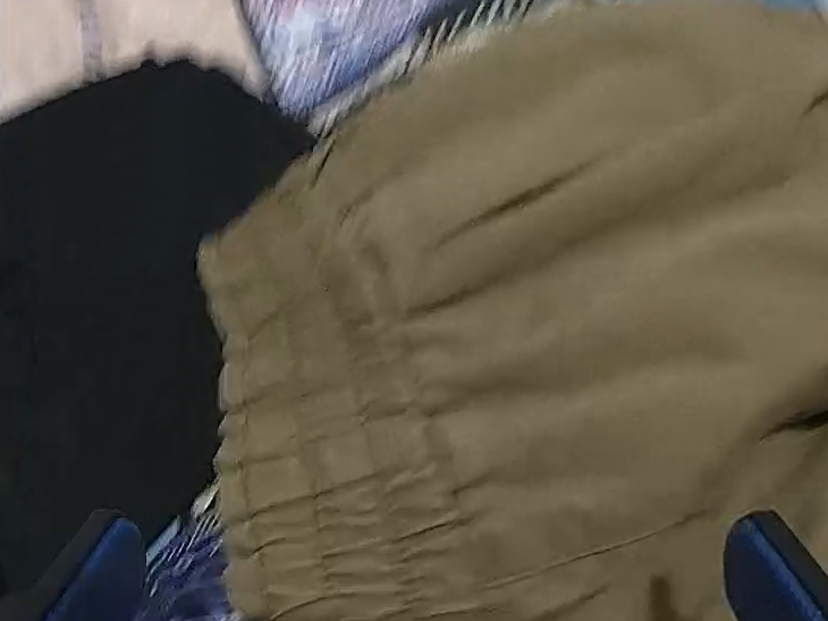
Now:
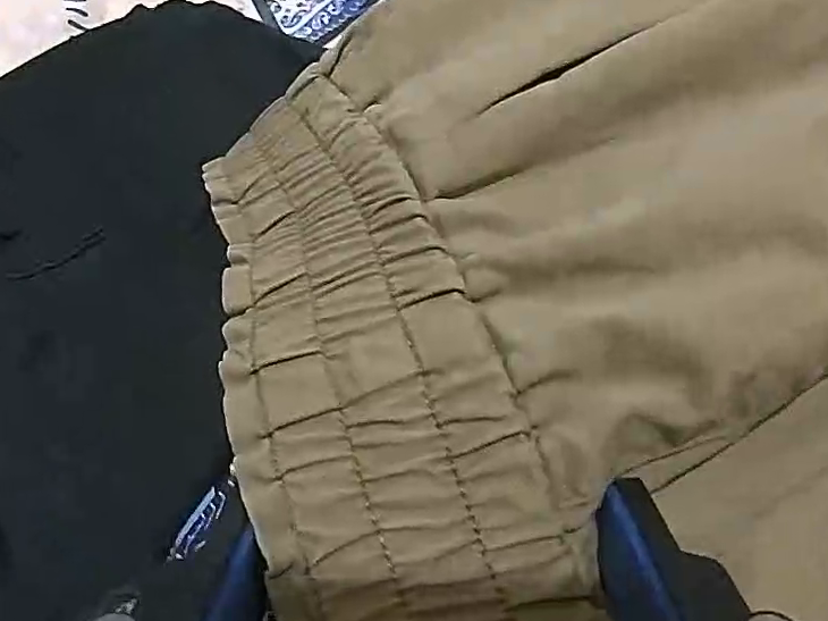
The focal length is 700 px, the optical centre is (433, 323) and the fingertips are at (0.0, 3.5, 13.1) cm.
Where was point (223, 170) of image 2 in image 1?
[219, 258]
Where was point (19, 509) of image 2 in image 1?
[11, 523]
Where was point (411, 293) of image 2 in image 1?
[374, 405]
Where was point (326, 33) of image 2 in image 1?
[323, 97]
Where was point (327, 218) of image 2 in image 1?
[309, 324]
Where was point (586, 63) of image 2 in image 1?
[540, 197]
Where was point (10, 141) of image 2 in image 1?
[23, 178]
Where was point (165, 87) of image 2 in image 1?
[167, 146]
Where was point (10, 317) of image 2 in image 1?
[14, 346]
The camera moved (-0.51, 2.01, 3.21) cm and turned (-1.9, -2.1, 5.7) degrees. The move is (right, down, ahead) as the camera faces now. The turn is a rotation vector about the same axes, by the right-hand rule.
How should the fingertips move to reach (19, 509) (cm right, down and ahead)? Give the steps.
In image 1: (11, 523)
Lens distortion: too large to triangulate
Depth by eye ≈ 19.3 cm
Right of the camera ≈ -13.5 cm
Down from the camera ≈ 6.1 cm
From the fingertips = (right, down, depth) − fingertips = (-13.5, 6.1, 19.3) − (0.0, 3.5, 13.1) = (-13.5, 2.6, 6.2) cm
Would closing now pinch that exact spot? no
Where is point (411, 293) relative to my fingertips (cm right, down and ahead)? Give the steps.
In image 1: (374, 405)
Lens distortion: small
Without the rotation = (374, 405) rotated by (1.9, 2.1, -5.7) degrees = (407, 386)
Shift in y = 386 − 293 = 93 px
Pixels from centre = 386 − 323 = 63 px
Depth = (focal length × move down − pixels from centre × move ahead) / shift = (700 × 2.01 − 63 × 3.21) / 93 = (1407 − 202.23) / 93 = 1204.77 / 93 = 13.0 cm
Right of the camera = (x − centre x) × depth / focal length = (411 − 433) × 13.0 / 700 = -0.4 cm
Down from the camera = (y − centre y) × depth / focal length = (293 − 323) × 13.0 / 700 = -0.6 cm
From the fingertips = (right, down, depth) − fingertips = (-0.4, -0.6, 13.0) − (0.0, 3.5, 13.1) = (-0.4, -4.1, -0.1) cm
Would closing now pinch that exact spot? no
